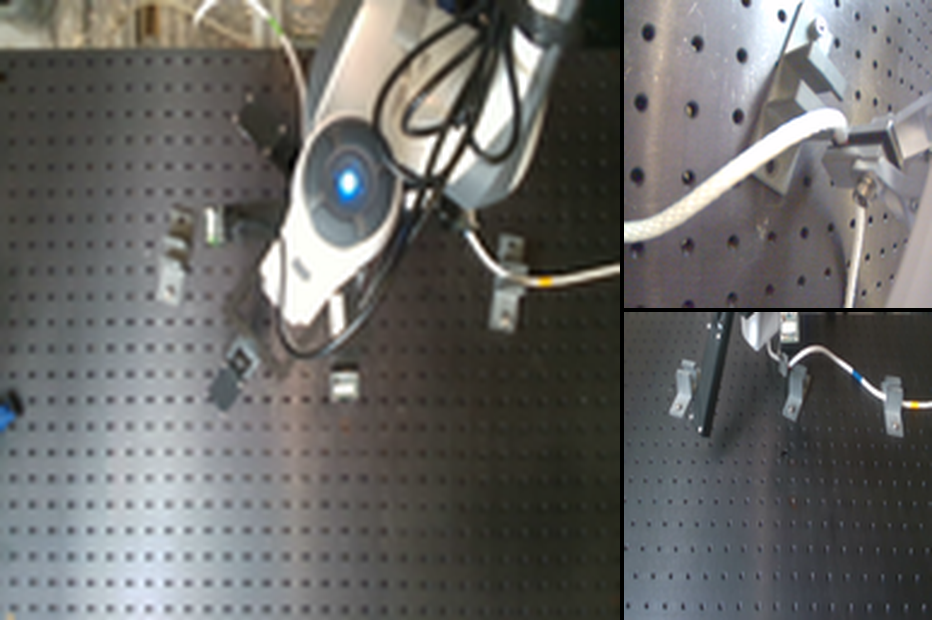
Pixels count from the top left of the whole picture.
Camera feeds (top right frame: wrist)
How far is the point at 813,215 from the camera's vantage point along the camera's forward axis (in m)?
0.159

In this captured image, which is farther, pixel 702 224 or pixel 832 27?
pixel 832 27

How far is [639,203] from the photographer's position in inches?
3.87

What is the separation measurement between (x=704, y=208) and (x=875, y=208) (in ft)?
0.476

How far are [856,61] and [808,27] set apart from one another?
0.053 meters

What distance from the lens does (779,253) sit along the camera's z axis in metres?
0.144

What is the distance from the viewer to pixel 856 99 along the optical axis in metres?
0.183

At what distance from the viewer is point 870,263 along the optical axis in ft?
0.664

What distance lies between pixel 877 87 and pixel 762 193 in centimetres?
12.7

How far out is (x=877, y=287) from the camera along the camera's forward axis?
215 mm

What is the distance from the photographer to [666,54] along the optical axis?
0.338 feet

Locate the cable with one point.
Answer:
(721, 179)

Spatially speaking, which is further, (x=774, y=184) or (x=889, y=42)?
(x=889, y=42)

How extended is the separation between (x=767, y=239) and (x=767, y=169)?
3.0cm

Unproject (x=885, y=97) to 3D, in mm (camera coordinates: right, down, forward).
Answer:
(92, -39, 208)

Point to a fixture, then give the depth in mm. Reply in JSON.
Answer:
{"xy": [805, 90], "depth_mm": 116}

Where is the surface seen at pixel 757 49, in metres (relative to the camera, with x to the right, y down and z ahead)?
(-0.012, -0.043, 0.131)

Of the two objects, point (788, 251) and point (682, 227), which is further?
point (788, 251)

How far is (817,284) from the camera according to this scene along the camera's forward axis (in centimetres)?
16.4
